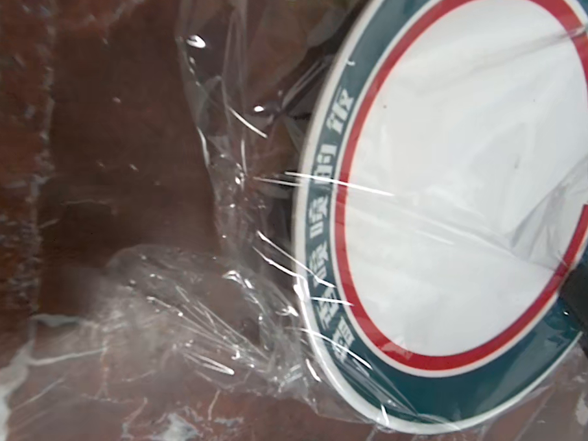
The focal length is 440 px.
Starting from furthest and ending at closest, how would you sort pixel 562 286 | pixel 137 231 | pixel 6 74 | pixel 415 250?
1. pixel 562 286
2. pixel 415 250
3. pixel 137 231
4. pixel 6 74

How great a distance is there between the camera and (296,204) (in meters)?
0.124

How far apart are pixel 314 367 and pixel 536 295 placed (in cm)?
11.6

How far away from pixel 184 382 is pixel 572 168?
0.652 feet

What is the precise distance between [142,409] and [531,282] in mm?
183

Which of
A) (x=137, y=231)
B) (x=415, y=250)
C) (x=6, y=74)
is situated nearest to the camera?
(x=6, y=74)

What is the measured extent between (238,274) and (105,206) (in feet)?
0.159

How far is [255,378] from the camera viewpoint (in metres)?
0.157

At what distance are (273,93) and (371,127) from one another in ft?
0.116

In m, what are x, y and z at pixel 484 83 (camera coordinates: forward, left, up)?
(0.173, -0.070, 0.048)

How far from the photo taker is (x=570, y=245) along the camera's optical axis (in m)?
0.222

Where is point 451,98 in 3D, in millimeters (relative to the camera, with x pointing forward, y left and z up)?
(165, -55, 41)

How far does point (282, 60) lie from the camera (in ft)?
0.414

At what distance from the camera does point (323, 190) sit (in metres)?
0.132

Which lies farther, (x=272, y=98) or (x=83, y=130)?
(x=272, y=98)

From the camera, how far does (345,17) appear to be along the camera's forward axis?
13.6 cm

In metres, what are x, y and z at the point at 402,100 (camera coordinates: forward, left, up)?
(0.150, -0.035, 0.037)

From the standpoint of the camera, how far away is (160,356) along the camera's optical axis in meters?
0.129

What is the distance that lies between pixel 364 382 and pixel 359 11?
12.3 cm

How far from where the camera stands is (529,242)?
22.1cm

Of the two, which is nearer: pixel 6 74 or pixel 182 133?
pixel 6 74

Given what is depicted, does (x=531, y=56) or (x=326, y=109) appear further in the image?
(x=531, y=56)

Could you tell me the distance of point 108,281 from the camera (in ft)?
0.366
